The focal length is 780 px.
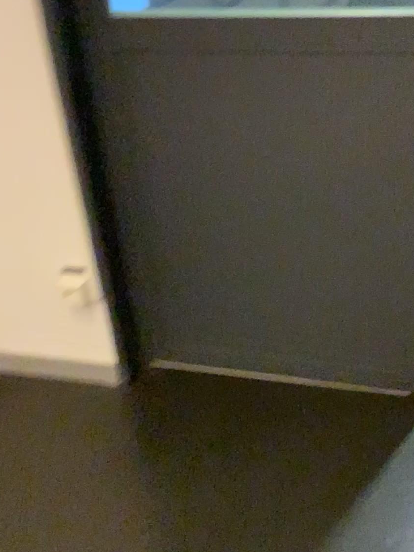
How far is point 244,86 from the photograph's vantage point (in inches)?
73.1

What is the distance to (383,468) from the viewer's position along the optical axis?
1938 mm

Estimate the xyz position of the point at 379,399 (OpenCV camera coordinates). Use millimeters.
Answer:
(487, 346, 2158)

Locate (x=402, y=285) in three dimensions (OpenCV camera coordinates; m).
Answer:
(0.51, 0.02, 2.00)

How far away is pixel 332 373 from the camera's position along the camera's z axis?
2224mm

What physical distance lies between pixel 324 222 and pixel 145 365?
2.47ft

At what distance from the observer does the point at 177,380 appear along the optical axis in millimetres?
2312

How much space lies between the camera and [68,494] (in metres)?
1.98

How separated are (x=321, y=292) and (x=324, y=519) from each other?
602 millimetres

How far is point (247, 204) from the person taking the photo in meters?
2.03

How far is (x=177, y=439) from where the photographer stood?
6.91ft

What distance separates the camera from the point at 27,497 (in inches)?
78.1

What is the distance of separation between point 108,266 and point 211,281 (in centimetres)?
29

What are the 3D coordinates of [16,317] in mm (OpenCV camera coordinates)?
(-575, 128, 2388)

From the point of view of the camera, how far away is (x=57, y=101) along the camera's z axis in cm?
191
